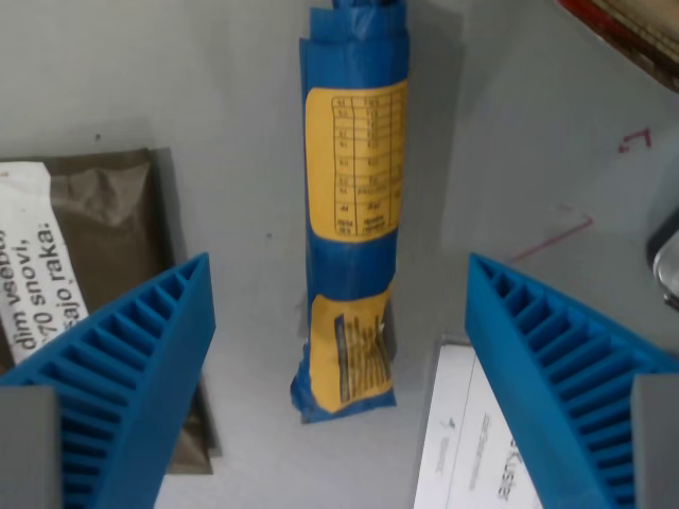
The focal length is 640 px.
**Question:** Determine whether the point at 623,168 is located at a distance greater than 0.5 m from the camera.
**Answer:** No.

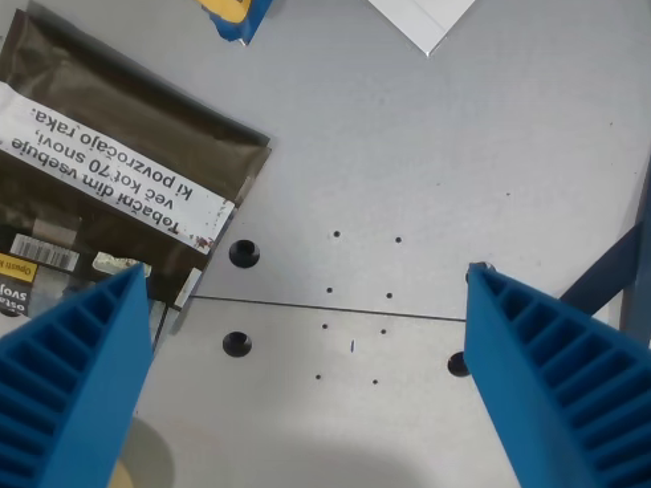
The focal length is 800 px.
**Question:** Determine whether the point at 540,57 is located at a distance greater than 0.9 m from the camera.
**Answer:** No.

